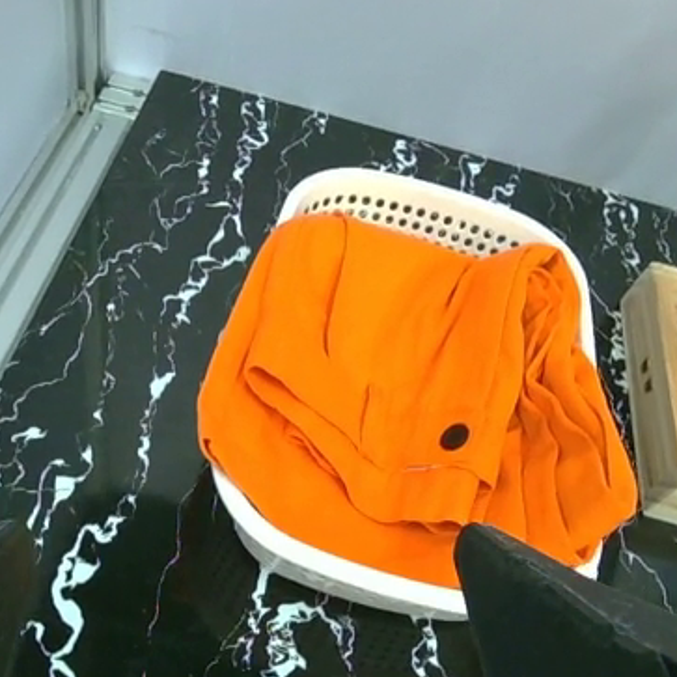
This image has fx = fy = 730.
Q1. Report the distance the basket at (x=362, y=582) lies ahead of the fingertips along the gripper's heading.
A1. 11.3 cm.

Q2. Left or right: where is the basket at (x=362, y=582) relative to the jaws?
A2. Right.

